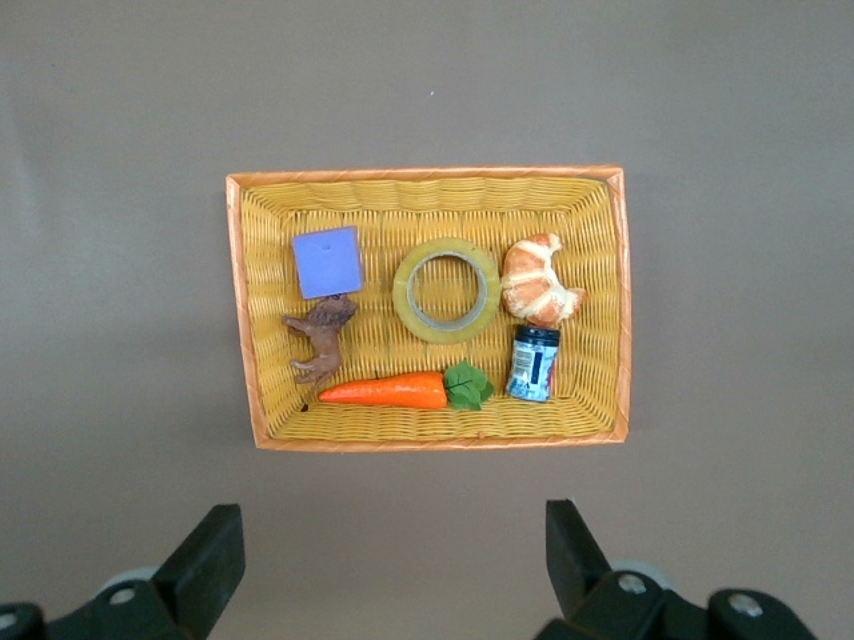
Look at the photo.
Q1. Sideways distance, fingertips to the yellow tray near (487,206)?
A1. right: 77 mm

Q2. Sideways distance, fingertips to the tape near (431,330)?
A2. right: 16 mm

Q3. How far should I advance the hand so its fingertips are level with the yellow tray?
A3. 413 mm

Q4. How far forward must the end effector still travel before its fingertips come level with the tape?
A4. 394 mm

